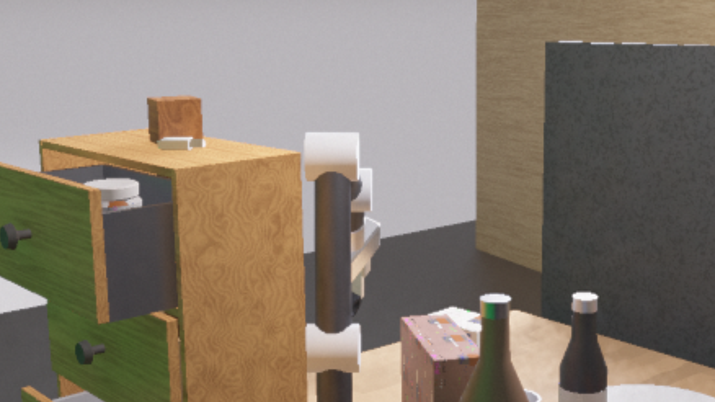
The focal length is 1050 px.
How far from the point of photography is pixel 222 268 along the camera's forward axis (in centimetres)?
107.4

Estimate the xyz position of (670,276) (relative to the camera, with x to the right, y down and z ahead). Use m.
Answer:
(0.550, 0.134, 1.852)

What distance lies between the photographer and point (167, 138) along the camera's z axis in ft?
3.808

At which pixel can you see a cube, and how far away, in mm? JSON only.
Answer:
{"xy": [173, 118], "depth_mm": 1195}

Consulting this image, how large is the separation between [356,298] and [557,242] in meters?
0.485

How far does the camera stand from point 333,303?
4.465 feet

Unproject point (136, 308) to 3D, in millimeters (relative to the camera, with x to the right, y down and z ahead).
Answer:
(-217, 105, 1033)

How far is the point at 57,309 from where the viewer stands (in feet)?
4.139

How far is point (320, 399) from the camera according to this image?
54.26 inches

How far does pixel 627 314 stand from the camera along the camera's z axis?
1937mm

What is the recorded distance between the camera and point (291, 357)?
114.7 centimetres

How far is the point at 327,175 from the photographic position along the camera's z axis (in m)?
1.371
